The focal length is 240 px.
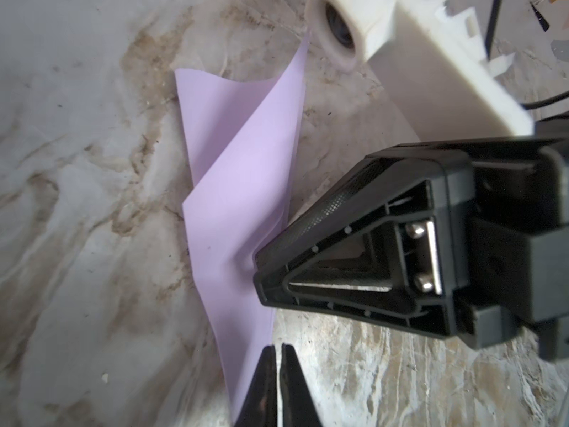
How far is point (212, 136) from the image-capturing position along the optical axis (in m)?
0.13

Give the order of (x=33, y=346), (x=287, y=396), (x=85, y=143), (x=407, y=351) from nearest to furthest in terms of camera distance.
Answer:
(x=287, y=396) → (x=33, y=346) → (x=85, y=143) → (x=407, y=351)

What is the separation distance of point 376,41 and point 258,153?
0.07 metres

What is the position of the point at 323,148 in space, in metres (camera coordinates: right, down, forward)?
(0.026, -0.040, 0.163)

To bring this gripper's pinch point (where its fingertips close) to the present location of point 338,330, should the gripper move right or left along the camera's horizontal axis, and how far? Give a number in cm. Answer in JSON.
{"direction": "right", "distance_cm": 3.5}

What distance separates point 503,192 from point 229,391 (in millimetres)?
133

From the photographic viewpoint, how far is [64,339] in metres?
0.09

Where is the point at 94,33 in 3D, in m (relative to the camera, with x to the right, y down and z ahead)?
(-0.094, -0.083, 0.121)

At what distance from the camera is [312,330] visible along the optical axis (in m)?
0.14

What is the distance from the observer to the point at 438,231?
82 millimetres

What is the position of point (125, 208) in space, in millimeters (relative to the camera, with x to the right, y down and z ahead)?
(-75, -2, 110)

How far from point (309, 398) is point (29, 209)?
127mm

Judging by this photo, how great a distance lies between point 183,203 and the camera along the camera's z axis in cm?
11.6

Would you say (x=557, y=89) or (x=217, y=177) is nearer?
(x=217, y=177)

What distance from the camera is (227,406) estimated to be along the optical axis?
11.1 centimetres

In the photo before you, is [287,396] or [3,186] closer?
[287,396]

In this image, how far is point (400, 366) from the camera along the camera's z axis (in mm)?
154

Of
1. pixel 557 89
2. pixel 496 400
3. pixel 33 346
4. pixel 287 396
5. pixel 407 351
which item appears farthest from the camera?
pixel 557 89

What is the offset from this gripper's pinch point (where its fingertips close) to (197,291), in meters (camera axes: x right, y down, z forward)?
(-0.040, -0.019, 0.024)

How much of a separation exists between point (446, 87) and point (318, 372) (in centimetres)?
13.8

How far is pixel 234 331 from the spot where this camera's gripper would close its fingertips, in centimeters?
3.3

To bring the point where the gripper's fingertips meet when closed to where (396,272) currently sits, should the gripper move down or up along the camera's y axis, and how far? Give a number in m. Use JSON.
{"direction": "up", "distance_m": 0.032}

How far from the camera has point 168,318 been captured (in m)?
0.11

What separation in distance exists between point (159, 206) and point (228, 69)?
0.09 meters

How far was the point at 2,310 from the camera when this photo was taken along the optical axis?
0.09 metres

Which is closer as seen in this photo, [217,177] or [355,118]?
[217,177]

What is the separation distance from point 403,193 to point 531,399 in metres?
0.26
